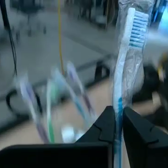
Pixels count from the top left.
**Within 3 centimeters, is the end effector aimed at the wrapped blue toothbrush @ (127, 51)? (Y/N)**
N.

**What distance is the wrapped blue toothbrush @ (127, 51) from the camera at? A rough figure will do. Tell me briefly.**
Roughly 11 centimeters from the viewpoint.

